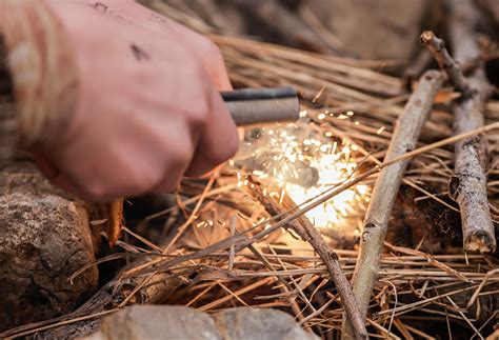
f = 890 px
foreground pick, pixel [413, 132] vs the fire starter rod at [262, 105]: the fire starter rod at [262, 105]
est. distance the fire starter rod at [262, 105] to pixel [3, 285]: 176 mm
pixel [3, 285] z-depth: 485 mm
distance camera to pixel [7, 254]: 485 mm
